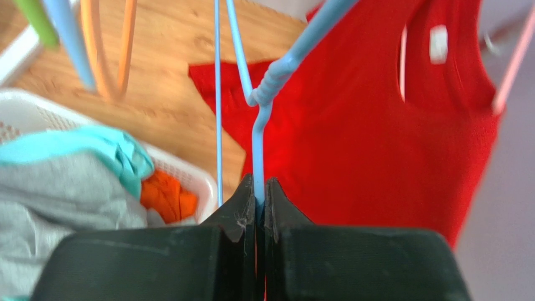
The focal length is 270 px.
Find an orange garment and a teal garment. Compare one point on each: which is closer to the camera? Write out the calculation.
Orange garment: pixel (166, 197), depth ~ 43.7 cm
Teal garment: pixel (103, 140), depth ~ 37.1 cm
Comparison: 37.1 < 43.7
Answer: teal garment
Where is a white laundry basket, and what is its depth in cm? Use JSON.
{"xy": [30, 114], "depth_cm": 40.4}
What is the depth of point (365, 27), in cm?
37.9
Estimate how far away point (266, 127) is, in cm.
54.5
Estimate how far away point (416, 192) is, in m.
0.222
